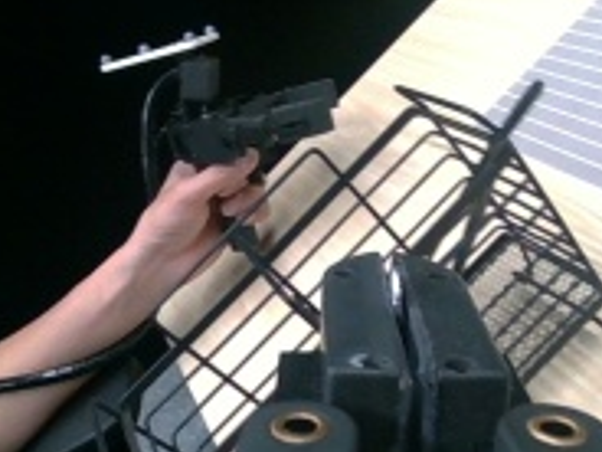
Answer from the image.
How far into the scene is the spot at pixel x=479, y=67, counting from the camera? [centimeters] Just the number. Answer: 56.2
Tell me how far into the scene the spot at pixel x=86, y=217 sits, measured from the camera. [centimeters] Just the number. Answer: 127.5
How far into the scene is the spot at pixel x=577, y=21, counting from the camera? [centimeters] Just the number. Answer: 51.7
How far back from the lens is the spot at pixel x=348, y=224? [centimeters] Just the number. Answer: 54.0
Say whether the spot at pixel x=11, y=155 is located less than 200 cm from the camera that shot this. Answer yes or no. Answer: Yes
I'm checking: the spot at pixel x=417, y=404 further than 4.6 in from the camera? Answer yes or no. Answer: No
